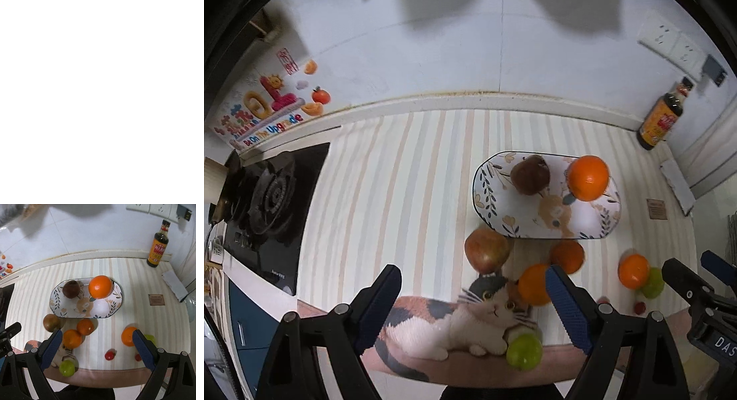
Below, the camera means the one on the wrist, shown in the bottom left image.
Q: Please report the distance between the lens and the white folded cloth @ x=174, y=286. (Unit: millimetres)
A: 324 mm.
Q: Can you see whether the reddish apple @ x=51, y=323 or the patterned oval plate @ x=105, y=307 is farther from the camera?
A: The patterned oval plate.
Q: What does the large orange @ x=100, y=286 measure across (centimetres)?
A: 8 cm.
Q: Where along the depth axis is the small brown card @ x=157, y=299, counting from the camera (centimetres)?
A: 33 cm.
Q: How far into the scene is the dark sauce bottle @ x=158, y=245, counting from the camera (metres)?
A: 0.27 m.
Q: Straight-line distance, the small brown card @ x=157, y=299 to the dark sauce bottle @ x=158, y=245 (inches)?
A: 9 in.
